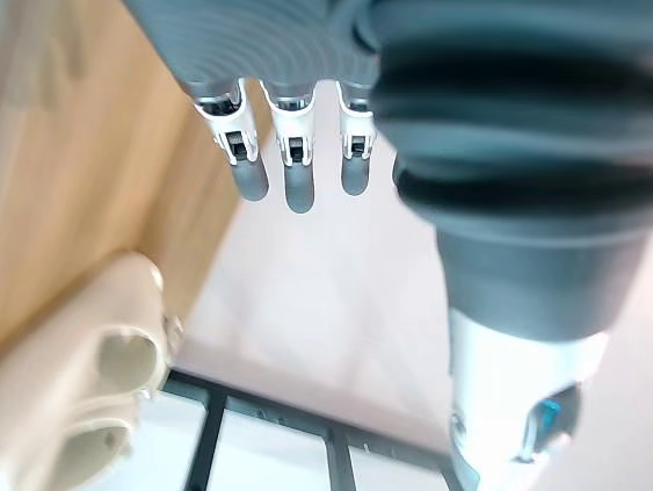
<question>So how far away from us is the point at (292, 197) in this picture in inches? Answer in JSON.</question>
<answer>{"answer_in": 6.6}</answer>
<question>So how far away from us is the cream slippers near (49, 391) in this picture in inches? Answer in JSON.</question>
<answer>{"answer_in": 8.2}</answer>
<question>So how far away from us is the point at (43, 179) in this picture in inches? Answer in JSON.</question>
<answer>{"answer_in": 5.7}</answer>
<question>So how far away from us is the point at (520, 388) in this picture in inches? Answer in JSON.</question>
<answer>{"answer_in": 2.5}</answer>
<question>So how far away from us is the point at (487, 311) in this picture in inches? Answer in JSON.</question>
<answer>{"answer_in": 2.4}</answer>
